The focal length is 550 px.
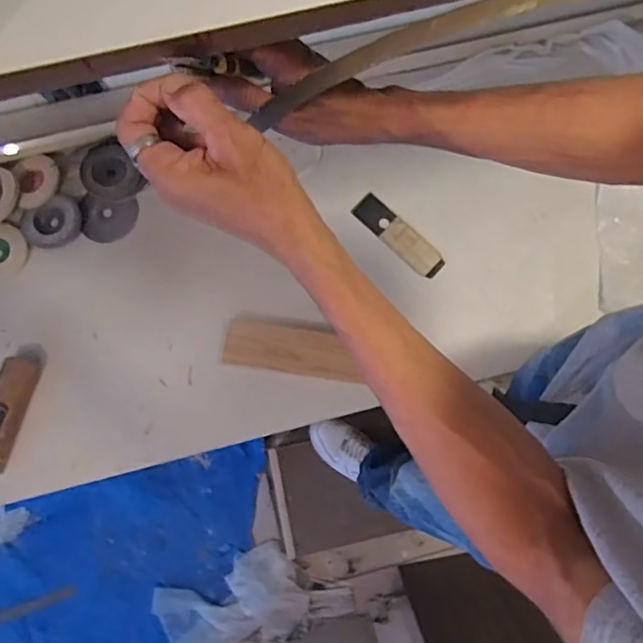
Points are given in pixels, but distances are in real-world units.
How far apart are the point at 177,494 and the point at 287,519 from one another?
1.934 ft

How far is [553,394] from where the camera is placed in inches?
21.96

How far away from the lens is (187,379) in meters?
0.876

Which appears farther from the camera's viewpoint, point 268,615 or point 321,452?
point 268,615

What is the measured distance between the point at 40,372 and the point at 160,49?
0.746 m

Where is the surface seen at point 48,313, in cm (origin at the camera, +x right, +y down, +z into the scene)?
(-45.6, -1.3, 93.5)

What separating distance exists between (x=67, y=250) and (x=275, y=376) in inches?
16.35

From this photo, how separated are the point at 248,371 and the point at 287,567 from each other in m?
1.005

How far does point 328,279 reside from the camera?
1.068 ft

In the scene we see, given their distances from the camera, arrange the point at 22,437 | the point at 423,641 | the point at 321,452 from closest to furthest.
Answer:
the point at 22,437 < the point at 321,452 < the point at 423,641

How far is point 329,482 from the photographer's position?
1.315 meters

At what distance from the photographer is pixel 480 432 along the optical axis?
33.5 cm

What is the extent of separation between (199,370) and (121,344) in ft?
0.536

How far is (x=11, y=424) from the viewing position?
0.874 meters

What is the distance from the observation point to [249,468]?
1746mm

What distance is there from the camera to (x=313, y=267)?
1.064 ft

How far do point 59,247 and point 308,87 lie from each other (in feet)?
2.373

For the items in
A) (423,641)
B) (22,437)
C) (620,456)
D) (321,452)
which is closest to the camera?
(620,456)

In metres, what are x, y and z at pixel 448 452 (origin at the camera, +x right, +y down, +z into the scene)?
(0.076, 0.079, 0.333)

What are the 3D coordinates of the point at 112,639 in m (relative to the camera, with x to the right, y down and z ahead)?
(-0.637, 0.971, 1.722)

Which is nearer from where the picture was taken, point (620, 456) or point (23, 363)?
point (620, 456)

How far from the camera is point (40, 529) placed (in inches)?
70.32

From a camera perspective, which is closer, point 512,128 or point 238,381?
point 512,128
